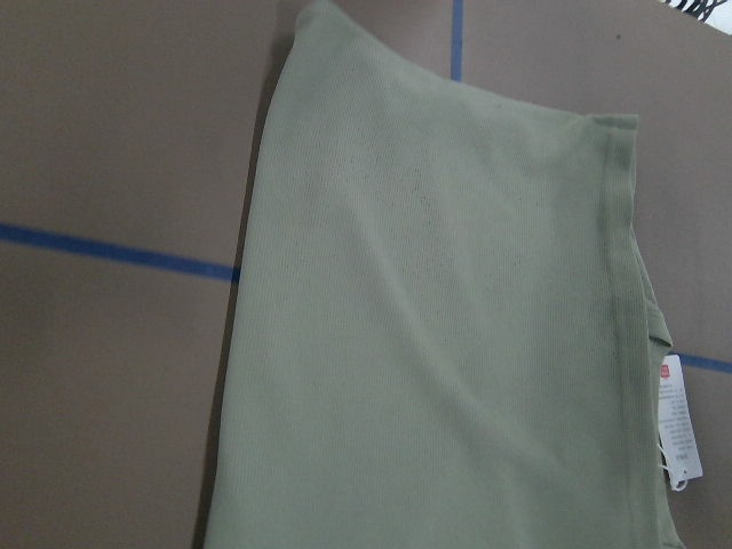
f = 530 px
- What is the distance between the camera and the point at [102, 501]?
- Roughly 246mm
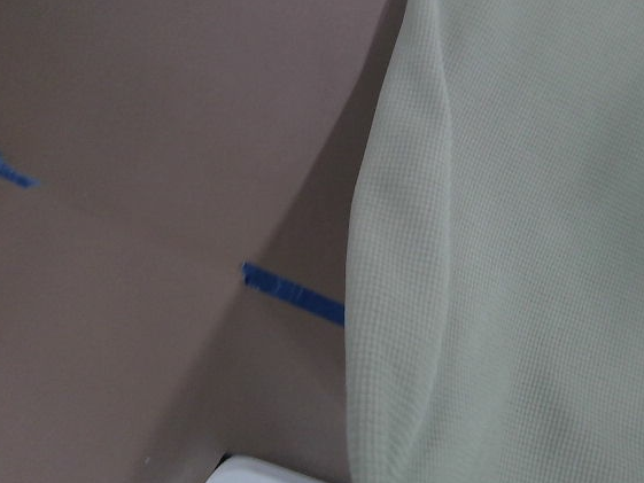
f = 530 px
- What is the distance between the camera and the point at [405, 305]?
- Roughly 176mm
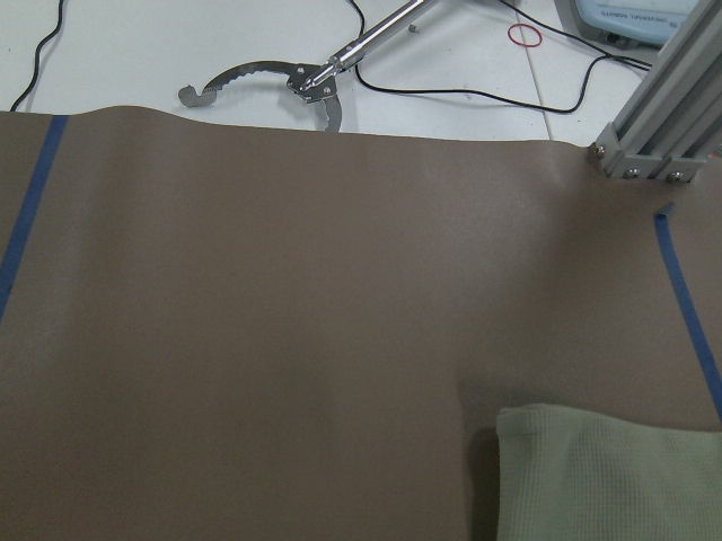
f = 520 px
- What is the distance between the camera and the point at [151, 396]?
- Roughly 257mm
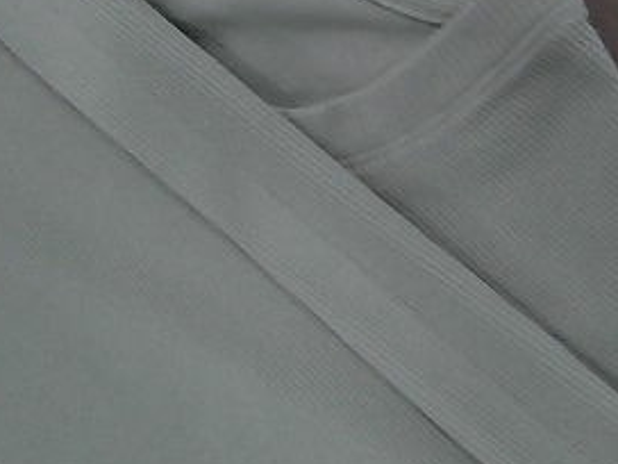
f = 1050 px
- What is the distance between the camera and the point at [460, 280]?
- Roughly 301mm
